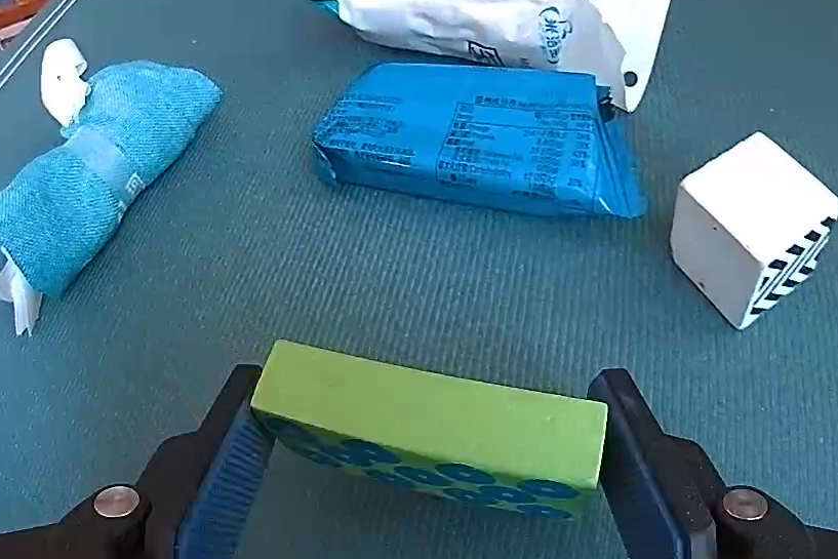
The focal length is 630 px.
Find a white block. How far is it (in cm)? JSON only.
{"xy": [754, 223], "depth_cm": 12.7}
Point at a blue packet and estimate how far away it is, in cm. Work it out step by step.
Position in the image: (515, 140)
Edge pixels: (316, 126), (628, 148)
Apparent span = √((628 - 316)² + (148 - 126)²) = 313 px
Actual span ≈ 9.4 cm
Distance = focal length × actual span / apparent span = 630 × 9.4 / 313 = 18.9 cm
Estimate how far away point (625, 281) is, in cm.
16.0
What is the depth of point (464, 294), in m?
0.168
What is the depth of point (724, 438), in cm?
12.6
